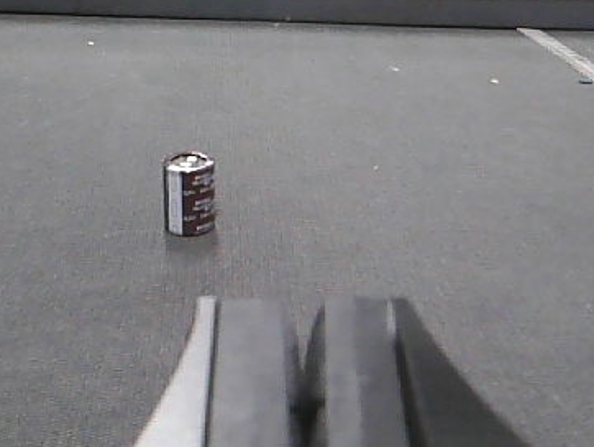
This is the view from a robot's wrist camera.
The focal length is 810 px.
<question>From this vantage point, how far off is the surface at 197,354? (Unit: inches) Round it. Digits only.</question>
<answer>4</answer>
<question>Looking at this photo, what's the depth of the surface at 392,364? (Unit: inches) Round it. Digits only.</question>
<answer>4</answer>
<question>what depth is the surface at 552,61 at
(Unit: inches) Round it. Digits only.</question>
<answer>32</answer>
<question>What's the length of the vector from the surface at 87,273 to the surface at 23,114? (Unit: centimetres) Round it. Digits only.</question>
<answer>24</answer>
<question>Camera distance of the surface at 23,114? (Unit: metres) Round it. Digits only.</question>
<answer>0.63</answer>
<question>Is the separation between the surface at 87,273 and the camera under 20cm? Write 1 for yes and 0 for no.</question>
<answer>0</answer>
